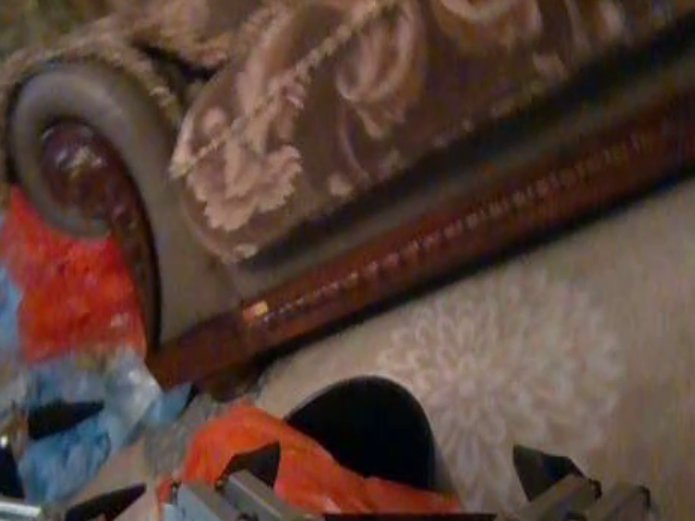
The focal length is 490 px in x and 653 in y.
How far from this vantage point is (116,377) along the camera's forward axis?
1146 millimetres

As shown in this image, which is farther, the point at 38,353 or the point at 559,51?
the point at 38,353

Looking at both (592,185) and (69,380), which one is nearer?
(592,185)

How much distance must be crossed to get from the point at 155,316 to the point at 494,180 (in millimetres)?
694

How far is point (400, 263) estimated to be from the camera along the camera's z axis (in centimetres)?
87.8

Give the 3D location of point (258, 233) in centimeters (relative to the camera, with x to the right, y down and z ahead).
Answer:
(-14.3, -3.2, 80.5)

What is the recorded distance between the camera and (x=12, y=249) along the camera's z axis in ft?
4.47

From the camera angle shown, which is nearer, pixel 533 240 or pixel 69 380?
pixel 533 240

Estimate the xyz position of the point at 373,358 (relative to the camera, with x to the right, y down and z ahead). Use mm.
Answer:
(50, 143, 945)

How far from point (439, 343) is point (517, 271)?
179 mm

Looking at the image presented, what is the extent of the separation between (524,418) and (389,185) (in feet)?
1.16

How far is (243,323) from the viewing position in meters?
0.98

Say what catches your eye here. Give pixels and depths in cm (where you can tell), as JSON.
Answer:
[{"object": "trash bin", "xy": [368, 425], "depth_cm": 48.5}, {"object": "bag", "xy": [288, 478]}]

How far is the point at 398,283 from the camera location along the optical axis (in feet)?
2.92

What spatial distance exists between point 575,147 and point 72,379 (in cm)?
114.5

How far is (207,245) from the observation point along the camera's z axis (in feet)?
2.75

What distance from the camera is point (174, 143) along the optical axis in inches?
35.03

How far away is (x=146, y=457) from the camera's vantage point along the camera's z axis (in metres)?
1.12
